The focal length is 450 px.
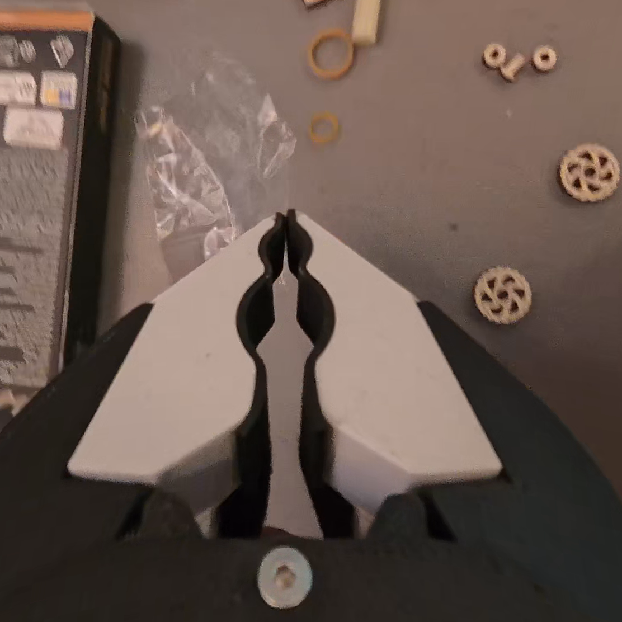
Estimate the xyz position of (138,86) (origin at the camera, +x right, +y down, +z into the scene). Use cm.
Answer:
(-7.8, -10.3, 18.8)

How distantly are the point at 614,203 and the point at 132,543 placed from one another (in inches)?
7.97

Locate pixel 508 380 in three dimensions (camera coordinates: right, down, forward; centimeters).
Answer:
(3.4, 1.1, 8.1)

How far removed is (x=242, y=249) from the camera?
111mm

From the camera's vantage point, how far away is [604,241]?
0.18 metres

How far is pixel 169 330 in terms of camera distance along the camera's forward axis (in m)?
0.09

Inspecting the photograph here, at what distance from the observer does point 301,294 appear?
4.34 inches

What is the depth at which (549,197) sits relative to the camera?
0.600 feet

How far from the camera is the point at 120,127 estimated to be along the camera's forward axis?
0.625ft

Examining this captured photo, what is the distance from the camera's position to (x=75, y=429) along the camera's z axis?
0.229 ft

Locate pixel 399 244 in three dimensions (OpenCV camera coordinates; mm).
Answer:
(36, -30, 189)

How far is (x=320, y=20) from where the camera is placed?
0.592 feet

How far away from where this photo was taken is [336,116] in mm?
185
